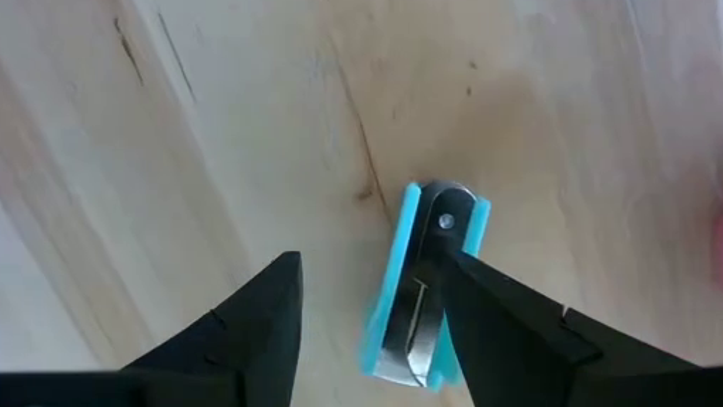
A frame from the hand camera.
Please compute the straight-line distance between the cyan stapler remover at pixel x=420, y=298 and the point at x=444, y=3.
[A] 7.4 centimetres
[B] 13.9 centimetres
[A]
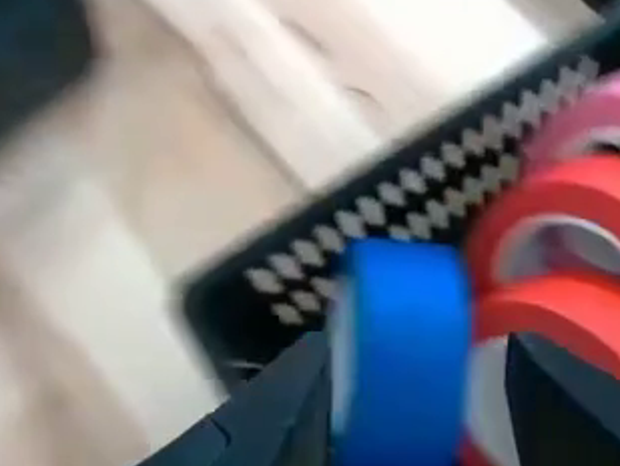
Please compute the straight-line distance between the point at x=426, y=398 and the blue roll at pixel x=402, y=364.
0.9 centimetres
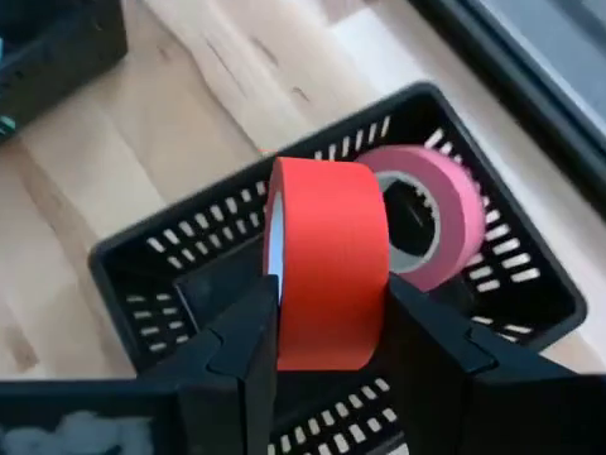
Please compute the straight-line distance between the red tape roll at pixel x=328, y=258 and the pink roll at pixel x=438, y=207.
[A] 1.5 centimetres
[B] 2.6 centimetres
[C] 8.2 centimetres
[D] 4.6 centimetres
[C]
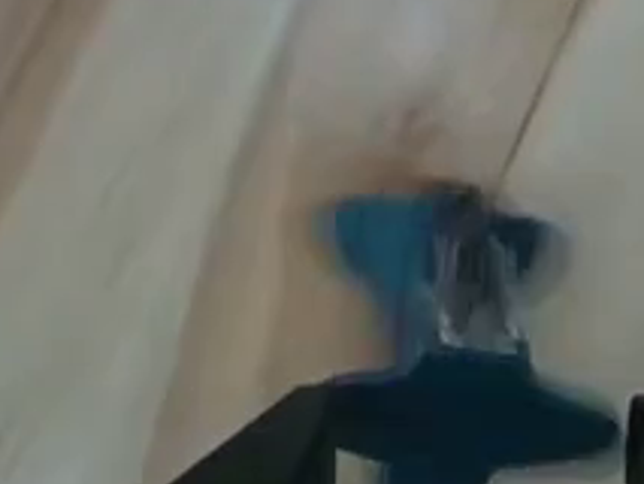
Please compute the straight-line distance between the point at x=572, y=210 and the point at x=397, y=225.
3.0 centimetres
